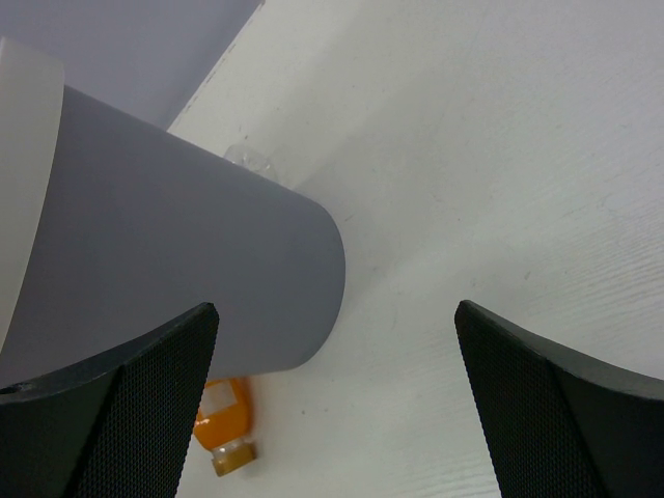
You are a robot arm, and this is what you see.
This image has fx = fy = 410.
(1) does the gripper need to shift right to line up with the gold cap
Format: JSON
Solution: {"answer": false}
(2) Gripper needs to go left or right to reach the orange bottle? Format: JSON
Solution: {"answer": "left"}
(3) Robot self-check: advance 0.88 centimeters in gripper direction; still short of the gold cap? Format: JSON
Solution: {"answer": true}
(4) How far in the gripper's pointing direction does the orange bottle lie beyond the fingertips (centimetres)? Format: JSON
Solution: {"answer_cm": 5}
